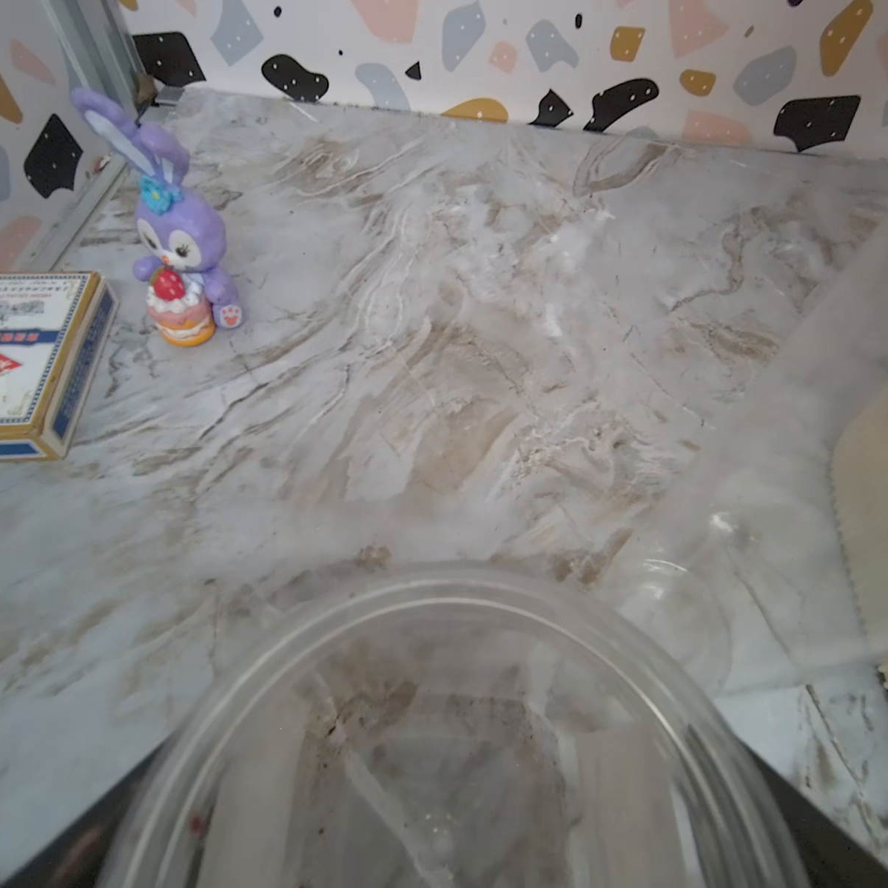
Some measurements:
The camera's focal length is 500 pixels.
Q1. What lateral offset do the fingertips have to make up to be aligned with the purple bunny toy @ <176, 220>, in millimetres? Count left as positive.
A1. 116

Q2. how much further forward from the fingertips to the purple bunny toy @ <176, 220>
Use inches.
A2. 6.6

